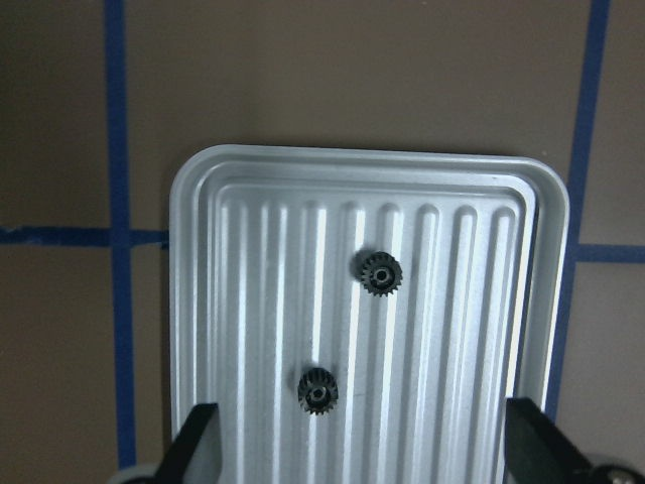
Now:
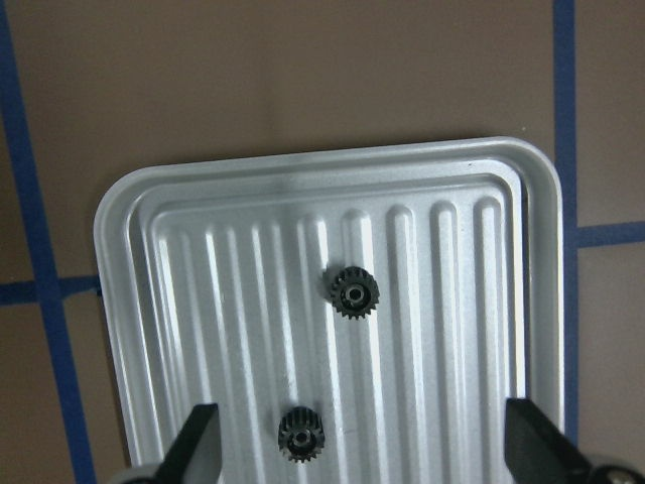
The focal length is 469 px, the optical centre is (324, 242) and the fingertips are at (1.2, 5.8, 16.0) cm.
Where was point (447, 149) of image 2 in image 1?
[479, 162]
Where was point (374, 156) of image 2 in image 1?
[415, 160]
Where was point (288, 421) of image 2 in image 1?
[309, 378]
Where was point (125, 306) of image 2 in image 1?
[185, 260]
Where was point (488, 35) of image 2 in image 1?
[524, 70]
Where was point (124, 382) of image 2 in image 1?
[175, 326]
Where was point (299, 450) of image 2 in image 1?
[315, 404]
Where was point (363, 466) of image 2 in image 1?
[366, 427]
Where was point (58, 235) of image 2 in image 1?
[137, 192]
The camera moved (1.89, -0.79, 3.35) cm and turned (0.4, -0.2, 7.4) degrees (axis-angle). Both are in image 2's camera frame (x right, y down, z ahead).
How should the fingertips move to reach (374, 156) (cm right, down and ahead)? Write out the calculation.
Match in image 1: (415, 160)
Lens distortion: small
With the camera's turn undone = (415, 160) rotated by (-0.4, 0.2, -7.4) degrees = (405, 152)
Shift in x = 405 - 374 = 31 px
Pixels from centre = 405 - 324 = 81 px
Depth = (focal length · move right - pixels from centre · move ahead) / shift = (469 · 1.89 - 81 · 3.35) / 31 = (886.41 - 271.35) / 31 = 615.06 / 31 = 19.8 cm
Right of the camera = (x - centre x) · depth / focal length = (374 - 324) · 19.8 / 469 = 2.1 cm
Down from the camera = (y - centre y) · depth / focal length = (156 - 242) · 19.8 / 469 = -3.6 cm
From the fingertips = (right, down, depth) - fingertips = (2.1, -3.6, 19.8) - (1.2, 5.8, 16.0) = (0.9, -9.4, 3.8) cm
Between the fingers? no
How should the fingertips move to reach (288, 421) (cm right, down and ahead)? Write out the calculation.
Match in image 1: (309, 378)
Lens distortion: small
With the camera's turn undone = (309, 378) rotated by (-0.4, 0.2, -7.4) degrees = (328, 382)
Shift in x = 328 - 288 = 40 px
Pixels from centre = 328 - 324 = 4 px
Depth = (focal length · move right - pixels from centre · move ahead) / shift = (469 · 1.89 - 4 · 3.35) / 40 = (886.41 - 13.4) / 40 = 873.01 / 40 = 21.8 cm
Right of the camera = (x - centre x) · depth / focal length = (288 - 324) · 21.8 / 469 = -1.7 cm
Down from the camera = (y - centre y) · depth / focal length = (421 - 242) · 21.8 / 469 = 8.3 cm
From the fingertips = (right, down, depth) - fingertips = (-1.7, 8.3, 21.8) - (1.2, 5.8, 16.0) = (-2.9, 2.5, 5.8) cm
Between the fingers? no
